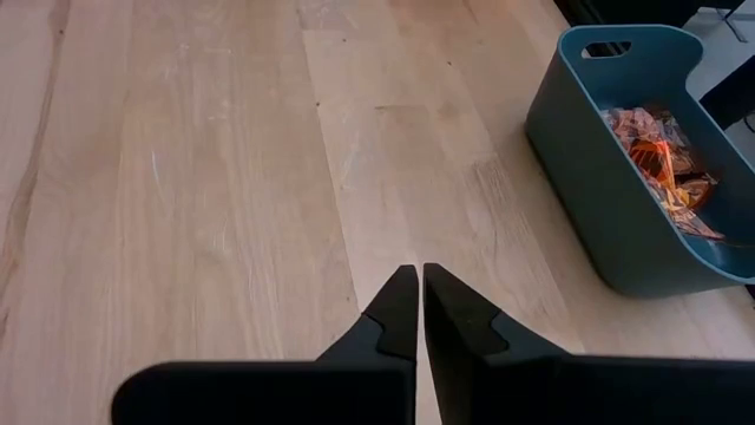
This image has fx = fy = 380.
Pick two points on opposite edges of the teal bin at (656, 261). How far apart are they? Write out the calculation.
True size ≈ 20.0 cm
Edge pixels: (589, 27), (697, 291)
Apparent size = √((697 - 589)² + (291 - 27)²) = 285 px
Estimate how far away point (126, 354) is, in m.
0.203
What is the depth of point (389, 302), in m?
0.079
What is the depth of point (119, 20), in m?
0.319
